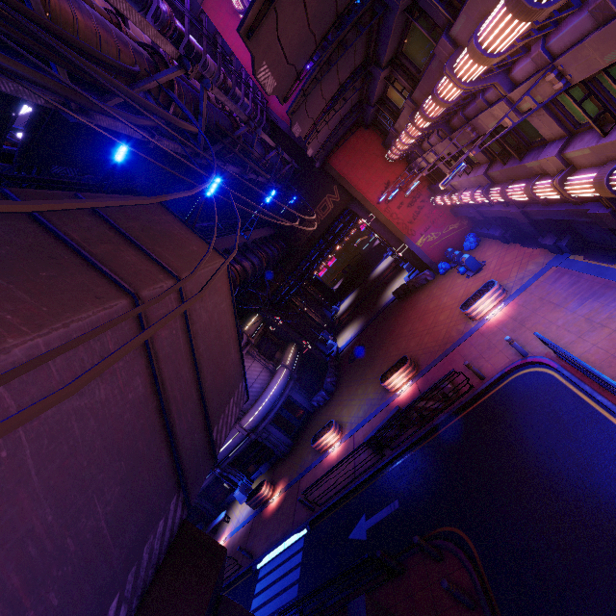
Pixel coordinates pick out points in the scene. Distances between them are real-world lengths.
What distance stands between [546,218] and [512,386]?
7.28 meters

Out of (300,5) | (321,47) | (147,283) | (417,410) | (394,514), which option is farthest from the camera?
(321,47)

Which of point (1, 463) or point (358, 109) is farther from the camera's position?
point (358, 109)

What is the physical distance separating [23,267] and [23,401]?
6.26 feet

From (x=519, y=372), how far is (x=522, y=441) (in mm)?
2964

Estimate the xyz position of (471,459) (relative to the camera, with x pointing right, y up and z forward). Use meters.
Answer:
(5.91, -5.49, 11.15)

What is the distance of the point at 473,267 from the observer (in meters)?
19.9

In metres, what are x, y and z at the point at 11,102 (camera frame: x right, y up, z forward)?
(-9.20, 6.36, 9.54)

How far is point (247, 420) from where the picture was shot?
23250mm

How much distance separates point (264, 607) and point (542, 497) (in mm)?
13799

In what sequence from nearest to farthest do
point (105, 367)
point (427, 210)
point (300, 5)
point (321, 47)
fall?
point (105, 367) → point (300, 5) → point (321, 47) → point (427, 210)

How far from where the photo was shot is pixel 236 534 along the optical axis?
2192 cm

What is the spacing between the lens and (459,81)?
8.70 m

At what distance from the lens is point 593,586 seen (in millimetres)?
6641

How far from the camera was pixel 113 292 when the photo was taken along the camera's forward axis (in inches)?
197

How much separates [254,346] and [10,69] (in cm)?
2497

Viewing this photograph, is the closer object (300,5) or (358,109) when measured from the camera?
(300,5)

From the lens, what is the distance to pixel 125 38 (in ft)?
20.3

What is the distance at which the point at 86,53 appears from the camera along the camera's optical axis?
412 cm

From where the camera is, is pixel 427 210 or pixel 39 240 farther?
pixel 427 210

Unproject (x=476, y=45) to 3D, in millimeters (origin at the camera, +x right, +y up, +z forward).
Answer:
(3908, 6067, 7125)

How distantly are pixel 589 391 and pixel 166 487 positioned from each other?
1173 cm

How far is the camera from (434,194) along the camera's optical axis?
23.2m
